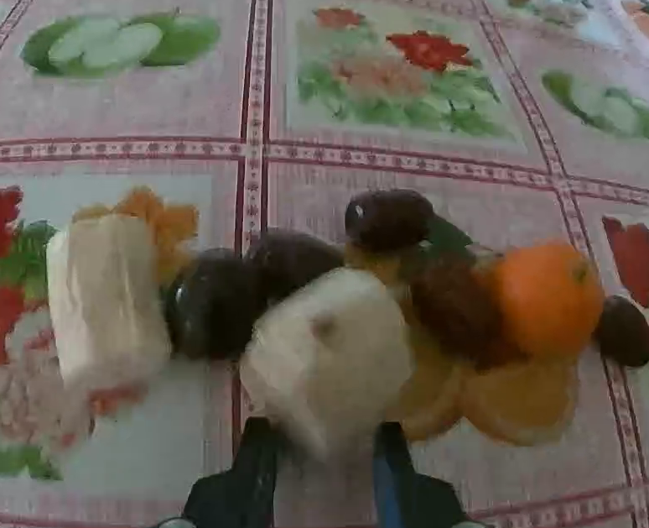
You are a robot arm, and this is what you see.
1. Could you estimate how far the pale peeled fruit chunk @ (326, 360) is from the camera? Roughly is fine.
About 11 cm
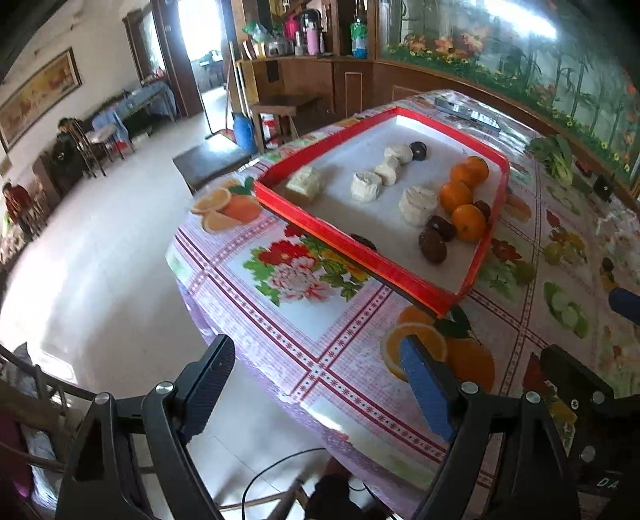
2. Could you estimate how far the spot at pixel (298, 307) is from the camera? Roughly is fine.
About 17 cm
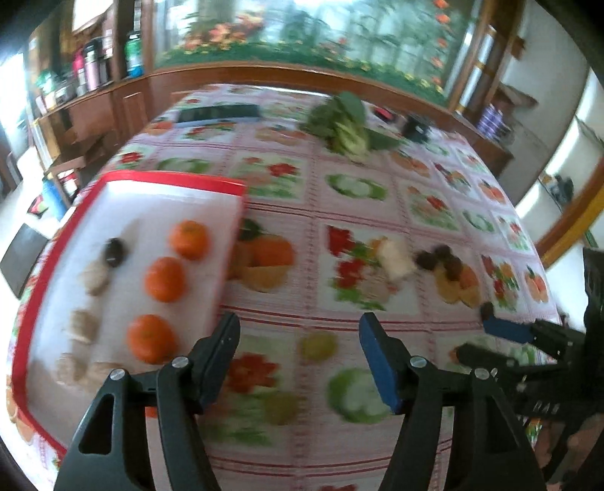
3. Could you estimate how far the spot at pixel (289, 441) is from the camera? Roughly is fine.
About 12 cm
